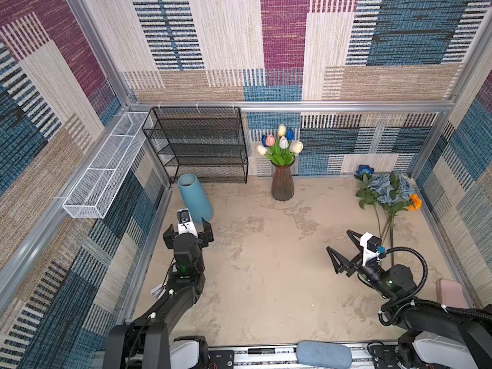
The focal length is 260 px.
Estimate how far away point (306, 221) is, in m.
1.09
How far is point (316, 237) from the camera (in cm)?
101.3
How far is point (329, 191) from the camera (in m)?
1.19
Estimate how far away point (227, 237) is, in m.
1.03
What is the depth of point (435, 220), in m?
1.13
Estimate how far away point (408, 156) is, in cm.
121.5
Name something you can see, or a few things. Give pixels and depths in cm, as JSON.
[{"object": "orange artificial flower", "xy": [417, 203], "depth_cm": 109.8}, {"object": "dark blue artificial rose", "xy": [363, 169], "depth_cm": 121.0}]
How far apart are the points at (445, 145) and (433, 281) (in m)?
0.55
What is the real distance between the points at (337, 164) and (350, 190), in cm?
14.8
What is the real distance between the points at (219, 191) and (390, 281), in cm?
82.4
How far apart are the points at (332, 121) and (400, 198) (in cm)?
42.3
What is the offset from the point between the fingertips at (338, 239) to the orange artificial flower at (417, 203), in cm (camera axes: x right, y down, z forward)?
40.7, -10.7, 31.5
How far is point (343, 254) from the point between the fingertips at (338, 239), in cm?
7.1
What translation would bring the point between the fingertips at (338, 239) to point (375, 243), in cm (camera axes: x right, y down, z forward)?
6.6, -0.6, -12.8
